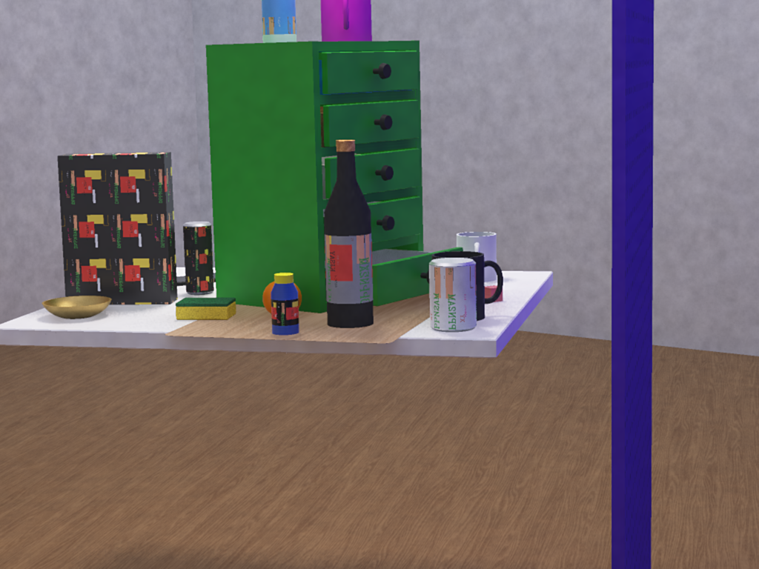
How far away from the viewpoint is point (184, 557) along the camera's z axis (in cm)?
319.8

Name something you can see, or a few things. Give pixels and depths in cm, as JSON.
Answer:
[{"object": "sponge", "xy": [205, 308], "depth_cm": 244.9}]

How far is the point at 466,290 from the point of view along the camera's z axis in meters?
2.29

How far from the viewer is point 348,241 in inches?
91.59

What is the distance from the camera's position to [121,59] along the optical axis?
6246 millimetres

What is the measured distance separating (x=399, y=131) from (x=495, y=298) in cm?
38.9

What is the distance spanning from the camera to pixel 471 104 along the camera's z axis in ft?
18.82

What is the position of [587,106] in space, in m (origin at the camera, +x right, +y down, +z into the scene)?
(0.778, -0.667, 5.429)

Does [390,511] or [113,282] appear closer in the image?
[113,282]

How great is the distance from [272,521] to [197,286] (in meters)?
0.91

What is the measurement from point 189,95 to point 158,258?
408.9 centimetres

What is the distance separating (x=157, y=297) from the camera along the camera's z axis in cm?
262.4

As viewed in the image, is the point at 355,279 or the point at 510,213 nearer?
the point at 355,279

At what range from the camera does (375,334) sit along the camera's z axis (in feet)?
7.51

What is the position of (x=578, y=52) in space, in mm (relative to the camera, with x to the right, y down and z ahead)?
(744, -865, 5421)

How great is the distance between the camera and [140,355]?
17.800 ft

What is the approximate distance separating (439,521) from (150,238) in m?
1.16

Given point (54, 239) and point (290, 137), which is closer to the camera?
point (290, 137)
